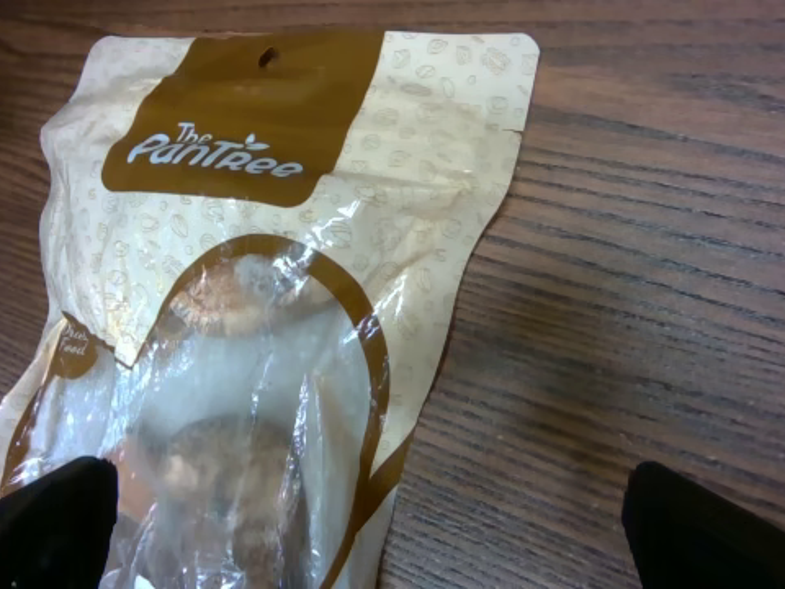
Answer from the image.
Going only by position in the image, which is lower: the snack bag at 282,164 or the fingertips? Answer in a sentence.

The fingertips are lower in the image.

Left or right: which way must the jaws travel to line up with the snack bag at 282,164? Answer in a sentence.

From the hand's current position, the snack bag at 282,164 is to the left.

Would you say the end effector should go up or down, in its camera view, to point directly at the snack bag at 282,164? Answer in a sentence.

In the camera picture, the vertical way to aim at the snack bag at 282,164 is up.

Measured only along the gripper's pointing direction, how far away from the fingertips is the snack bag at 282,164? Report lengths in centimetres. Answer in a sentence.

The axial distance from the jaws to the snack bag at 282,164 is 7.2 centimetres.

